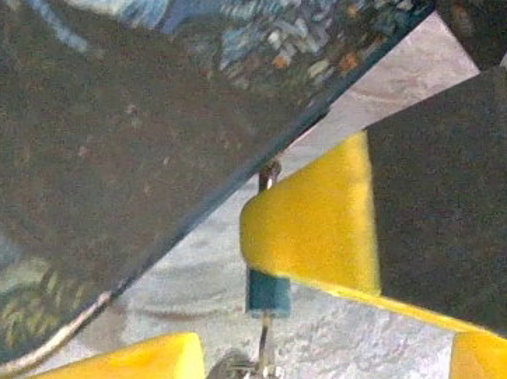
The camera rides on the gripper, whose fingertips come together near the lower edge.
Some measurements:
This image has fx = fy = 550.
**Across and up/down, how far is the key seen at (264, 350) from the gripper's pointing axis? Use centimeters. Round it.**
left 2 centimetres and down 6 centimetres

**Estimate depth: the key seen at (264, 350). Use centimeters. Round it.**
approximately 17 centimetres

